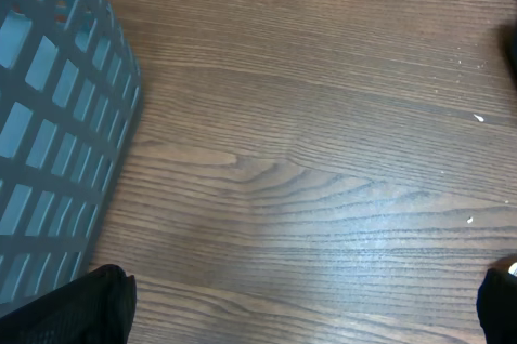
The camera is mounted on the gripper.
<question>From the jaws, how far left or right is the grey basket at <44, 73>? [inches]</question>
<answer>Best guess: 5.1 inches left.</answer>
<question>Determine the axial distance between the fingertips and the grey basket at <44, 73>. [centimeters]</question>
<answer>10.9 centimeters forward.</answer>
